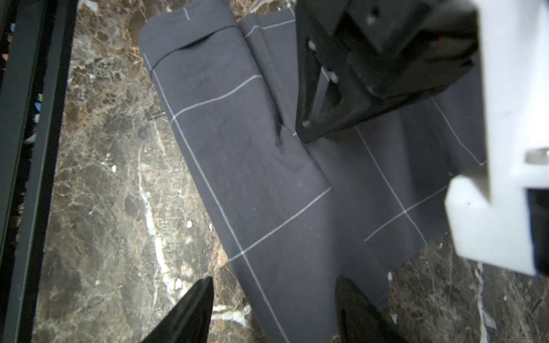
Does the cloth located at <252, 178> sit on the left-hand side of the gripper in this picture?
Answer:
Yep
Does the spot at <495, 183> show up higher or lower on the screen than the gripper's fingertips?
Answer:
Higher
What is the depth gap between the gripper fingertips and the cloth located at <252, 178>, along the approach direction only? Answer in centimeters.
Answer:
Approx. 5.6 centimeters
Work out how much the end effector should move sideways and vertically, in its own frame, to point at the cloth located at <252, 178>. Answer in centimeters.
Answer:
Left: 1.5 centimeters, then up: 2.6 centimeters
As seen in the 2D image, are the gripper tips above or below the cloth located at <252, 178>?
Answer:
Below
